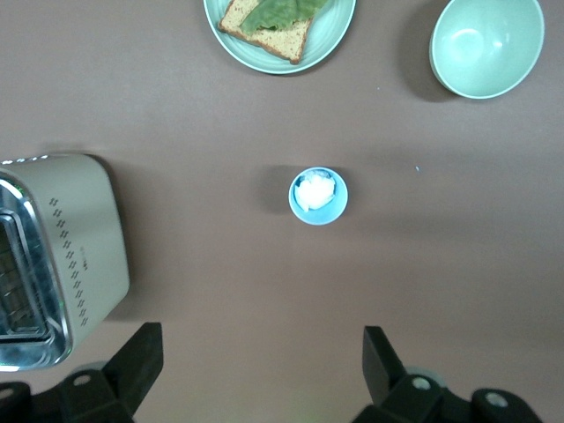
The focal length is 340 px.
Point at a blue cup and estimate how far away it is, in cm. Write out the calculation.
Location: (322, 216)
Edges: (318, 166), (318, 225)
Apparent size = 225 - 166 = 59 px
Real size ≈ 8.6 cm
Depth = focal length * real size / apparent size = 340 * 8.6 / 59 = 49.6 cm
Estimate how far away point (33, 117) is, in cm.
51.2
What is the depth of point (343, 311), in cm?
58.6
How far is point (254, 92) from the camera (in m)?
0.50
